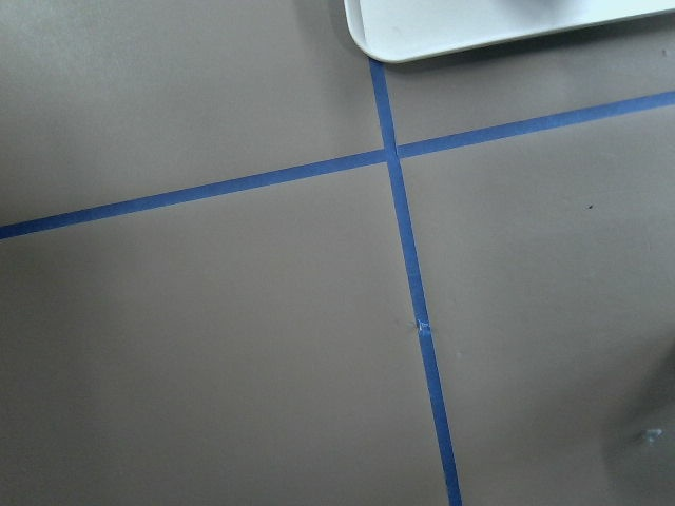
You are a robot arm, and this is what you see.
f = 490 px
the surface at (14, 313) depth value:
0.399 m
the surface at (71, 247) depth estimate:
0.393 m
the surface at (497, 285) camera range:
0.371 m
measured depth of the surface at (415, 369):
0.379 m
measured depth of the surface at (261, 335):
0.386 m
